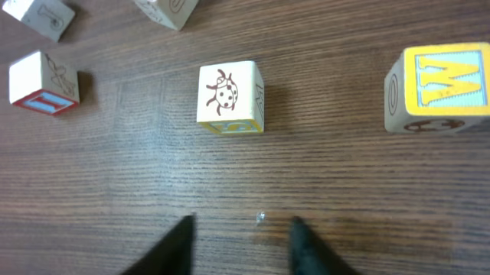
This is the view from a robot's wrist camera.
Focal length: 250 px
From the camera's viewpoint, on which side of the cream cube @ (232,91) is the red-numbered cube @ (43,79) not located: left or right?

right

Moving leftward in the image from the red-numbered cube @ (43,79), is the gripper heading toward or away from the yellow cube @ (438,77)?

away from

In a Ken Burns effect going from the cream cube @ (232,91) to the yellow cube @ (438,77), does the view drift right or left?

right

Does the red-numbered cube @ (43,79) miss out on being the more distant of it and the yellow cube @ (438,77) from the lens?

no

